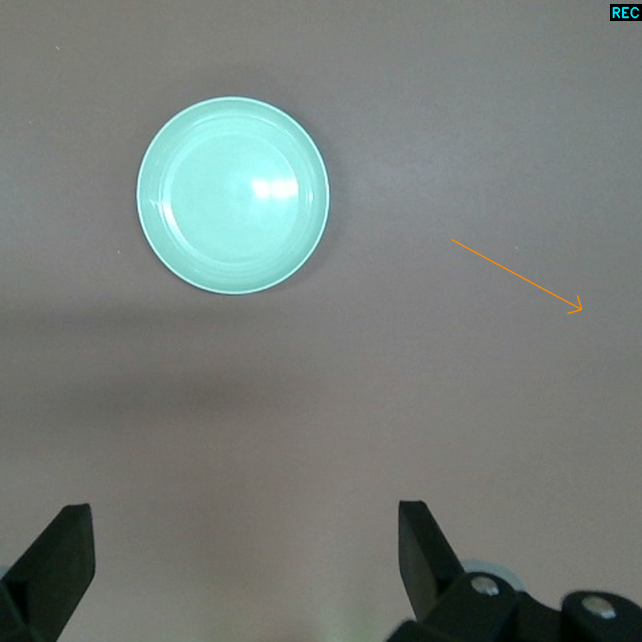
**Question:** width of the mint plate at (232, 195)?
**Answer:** 198 mm

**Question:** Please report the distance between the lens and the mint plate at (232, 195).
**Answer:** 551 mm

